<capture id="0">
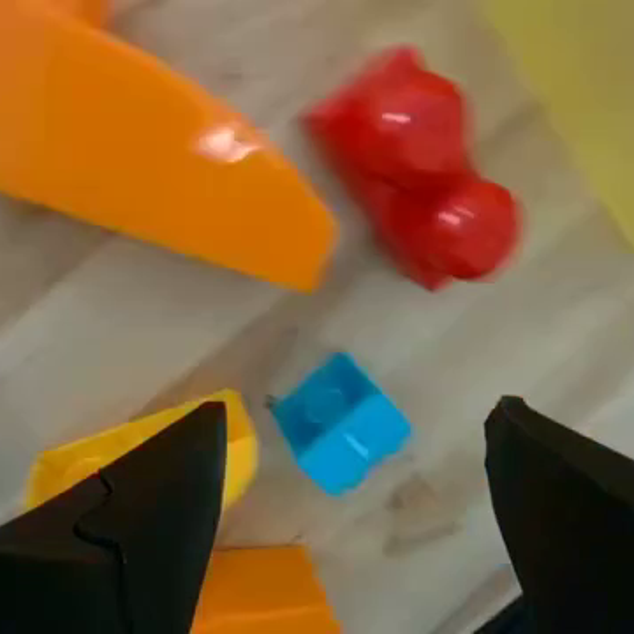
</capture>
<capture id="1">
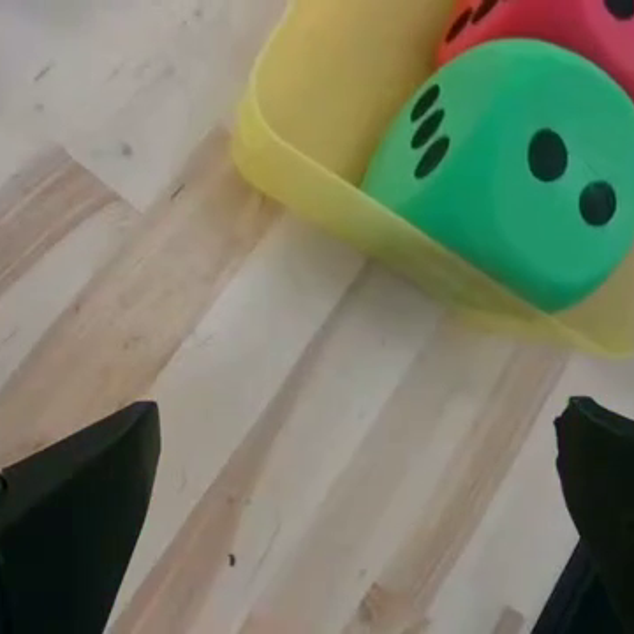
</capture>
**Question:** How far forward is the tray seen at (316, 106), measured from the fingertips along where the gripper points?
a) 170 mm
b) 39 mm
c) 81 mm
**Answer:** a) 170 mm

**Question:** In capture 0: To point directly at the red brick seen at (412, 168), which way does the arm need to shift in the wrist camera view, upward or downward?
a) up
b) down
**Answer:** a) up

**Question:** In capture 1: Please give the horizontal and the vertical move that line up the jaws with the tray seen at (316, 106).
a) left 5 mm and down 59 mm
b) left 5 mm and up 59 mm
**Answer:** b) left 5 mm and up 59 mm

